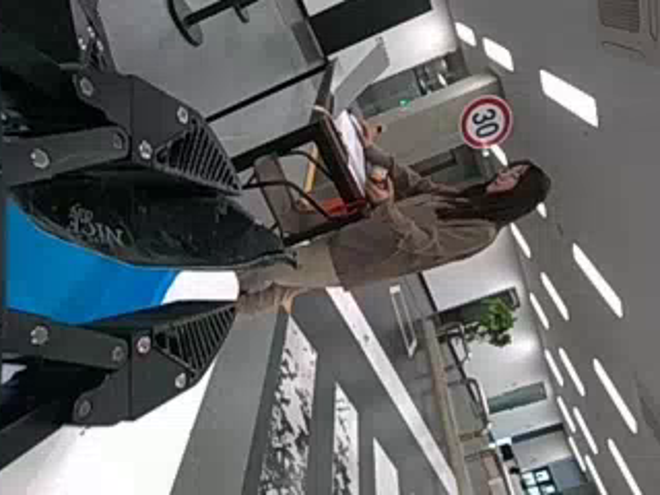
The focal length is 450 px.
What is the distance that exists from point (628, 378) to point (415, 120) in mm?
4537

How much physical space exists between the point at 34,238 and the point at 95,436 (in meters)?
0.226

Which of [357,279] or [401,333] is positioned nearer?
[357,279]

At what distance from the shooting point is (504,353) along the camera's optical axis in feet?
32.855

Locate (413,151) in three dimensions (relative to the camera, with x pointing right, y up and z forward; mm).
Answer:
(1261, 1436, 6600)

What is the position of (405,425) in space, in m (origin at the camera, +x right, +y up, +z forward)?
(0.765, -1.797, 4.448)

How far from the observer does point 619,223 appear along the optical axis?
419.4 cm

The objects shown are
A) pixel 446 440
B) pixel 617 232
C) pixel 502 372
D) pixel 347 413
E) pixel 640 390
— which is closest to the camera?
pixel 347 413

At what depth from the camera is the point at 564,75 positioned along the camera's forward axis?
173.79 inches

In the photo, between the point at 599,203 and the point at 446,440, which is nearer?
the point at 599,203

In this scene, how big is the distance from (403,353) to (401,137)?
310.7cm

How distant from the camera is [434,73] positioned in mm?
8620

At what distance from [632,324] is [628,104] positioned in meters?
2.590

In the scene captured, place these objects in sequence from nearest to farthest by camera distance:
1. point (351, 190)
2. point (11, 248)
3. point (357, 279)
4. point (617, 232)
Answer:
point (11, 248) < point (351, 190) < point (357, 279) < point (617, 232)

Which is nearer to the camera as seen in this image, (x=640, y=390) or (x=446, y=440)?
(x=640, y=390)

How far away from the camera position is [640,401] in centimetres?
511.3

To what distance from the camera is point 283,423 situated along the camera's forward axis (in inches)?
95.76

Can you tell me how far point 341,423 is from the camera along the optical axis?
301.8 centimetres

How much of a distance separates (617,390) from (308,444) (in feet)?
17.896

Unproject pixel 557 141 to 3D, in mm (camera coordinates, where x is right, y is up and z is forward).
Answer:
(2830, 1323, 5260)

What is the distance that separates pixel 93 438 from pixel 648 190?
4.197m

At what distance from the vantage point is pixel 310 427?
2.674 metres

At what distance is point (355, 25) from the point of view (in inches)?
146.69
